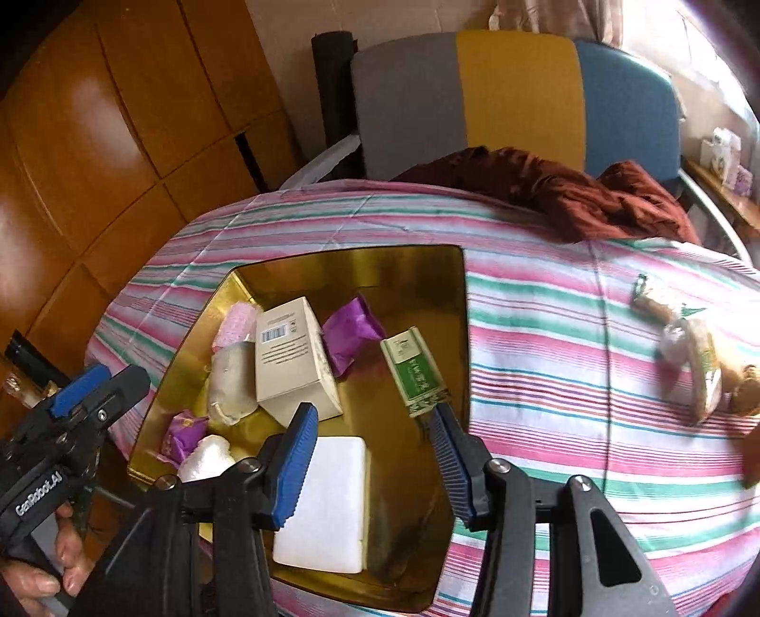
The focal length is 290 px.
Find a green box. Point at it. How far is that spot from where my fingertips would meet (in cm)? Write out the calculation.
Where the fingertips would meet: at (375, 412), depth ≈ 12.9 cm
Green box: at (413, 375), depth ≈ 20.5 cm
Ahead = object depth − fingertip depth = 20.5 − 12.9 = 7.6 cm
Right of the fingertips ≈ 2.8 cm
Down from the fingertips ≈ -0.5 cm
Straight-line distance = √(ahead² + right² + down²) = √(7.6² + 2.8² + (-0.5)²) = 8.1 cm
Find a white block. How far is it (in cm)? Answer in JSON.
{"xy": [326, 503], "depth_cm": 16.4}
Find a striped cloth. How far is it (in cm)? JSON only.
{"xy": [570, 332], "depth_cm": 22.5}
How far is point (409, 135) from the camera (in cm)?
80.2
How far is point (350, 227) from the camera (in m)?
0.414
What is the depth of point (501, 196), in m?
0.362
